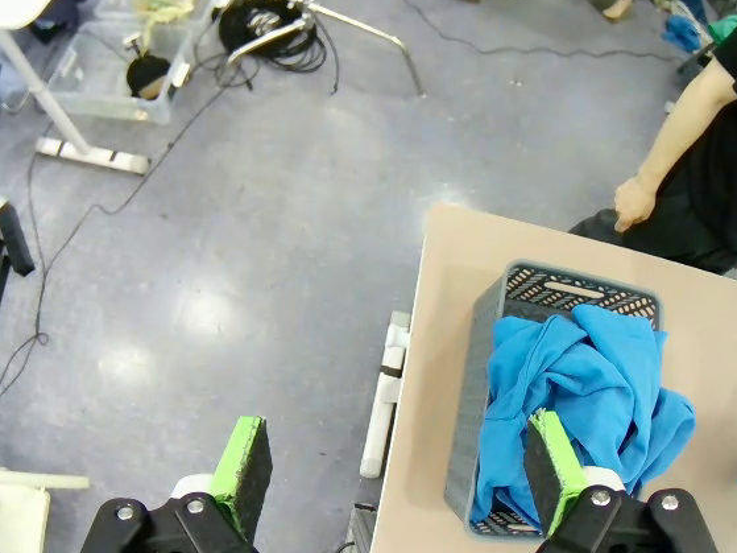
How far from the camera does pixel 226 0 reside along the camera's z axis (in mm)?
1626

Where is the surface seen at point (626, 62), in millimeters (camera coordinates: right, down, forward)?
(1229, -1017, 1896)

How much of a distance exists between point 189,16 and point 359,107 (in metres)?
0.782

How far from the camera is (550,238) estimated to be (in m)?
0.651

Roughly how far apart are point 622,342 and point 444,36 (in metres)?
1.718

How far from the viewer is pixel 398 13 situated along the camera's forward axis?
1796 mm

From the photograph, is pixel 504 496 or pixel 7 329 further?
pixel 7 329

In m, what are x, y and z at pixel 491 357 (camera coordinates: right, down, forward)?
(0.117, 0.077, 0.446)

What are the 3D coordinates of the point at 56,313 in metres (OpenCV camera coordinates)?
(-1.044, 0.127, 1.363)

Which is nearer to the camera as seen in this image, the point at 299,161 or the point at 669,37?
the point at 299,161

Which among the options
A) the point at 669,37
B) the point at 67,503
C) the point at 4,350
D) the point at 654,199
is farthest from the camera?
the point at 669,37

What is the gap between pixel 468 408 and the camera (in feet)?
1.719

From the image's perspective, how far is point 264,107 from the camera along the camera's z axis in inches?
63.69

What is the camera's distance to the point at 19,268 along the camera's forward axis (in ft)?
4.397

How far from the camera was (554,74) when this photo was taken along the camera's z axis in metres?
1.805

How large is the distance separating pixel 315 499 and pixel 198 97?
4.690ft

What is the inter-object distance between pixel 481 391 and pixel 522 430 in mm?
74

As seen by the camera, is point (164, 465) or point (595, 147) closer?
point (164, 465)

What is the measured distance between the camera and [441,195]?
1600mm

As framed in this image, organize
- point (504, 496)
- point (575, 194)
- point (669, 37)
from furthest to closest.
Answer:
point (669, 37), point (575, 194), point (504, 496)

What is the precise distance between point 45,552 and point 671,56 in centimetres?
349.6

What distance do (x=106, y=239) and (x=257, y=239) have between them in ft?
1.745

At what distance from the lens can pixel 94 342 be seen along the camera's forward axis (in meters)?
1.358
